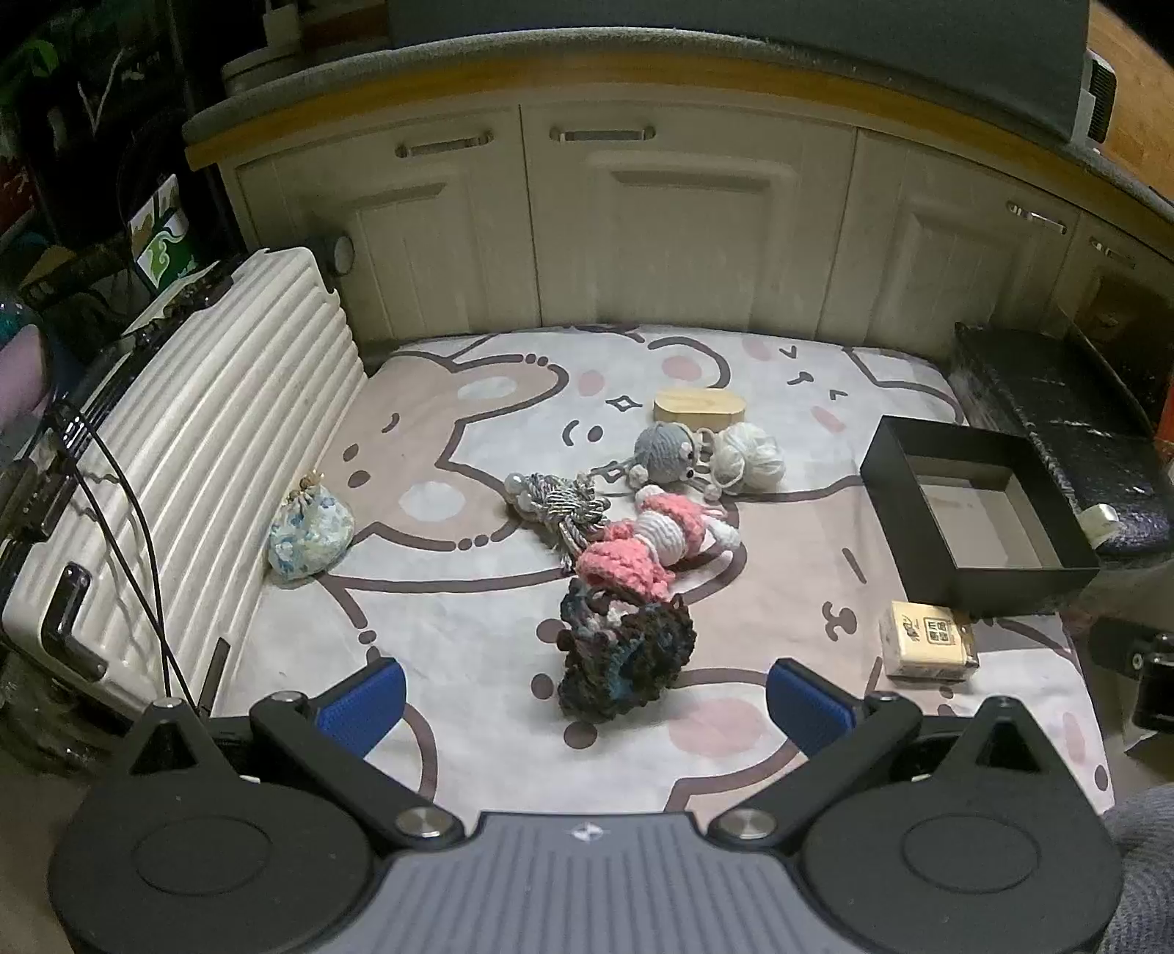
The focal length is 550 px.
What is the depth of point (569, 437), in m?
0.549
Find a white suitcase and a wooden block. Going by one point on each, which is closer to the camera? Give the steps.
White suitcase: pixel (199, 448), depth ~ 38.8 cm
Wooden block: pixel (699, 406), depth ~ 50.9 cm
Compare the depths: 38.8 < 50.9
Closer: white suitcase
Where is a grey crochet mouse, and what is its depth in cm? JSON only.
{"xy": [665, 452], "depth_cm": 46.3}
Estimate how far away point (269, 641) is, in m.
0.439
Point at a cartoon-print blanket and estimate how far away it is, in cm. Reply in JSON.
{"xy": [456, 602], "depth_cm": 44.3}
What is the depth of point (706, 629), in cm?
40.6
